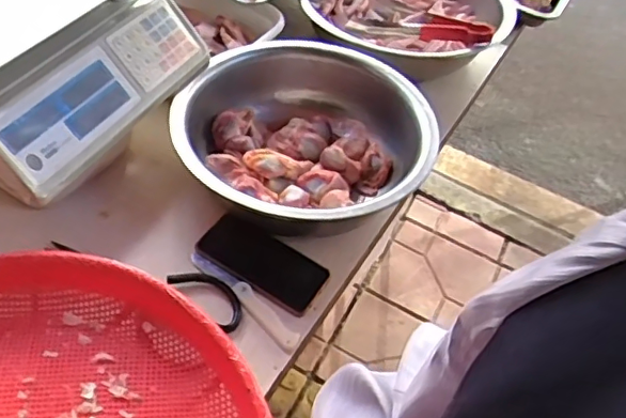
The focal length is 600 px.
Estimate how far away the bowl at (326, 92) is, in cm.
82.0
